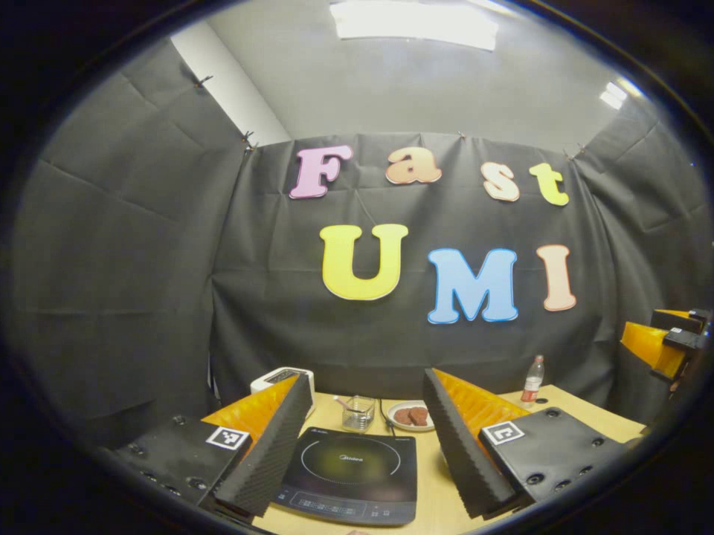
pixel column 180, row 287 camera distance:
30.5 in.
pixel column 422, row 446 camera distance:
17.9 in.
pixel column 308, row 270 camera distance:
37.9 in.
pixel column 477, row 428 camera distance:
2.7 in.
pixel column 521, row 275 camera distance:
32.4 in.
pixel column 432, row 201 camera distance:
38.2 in.
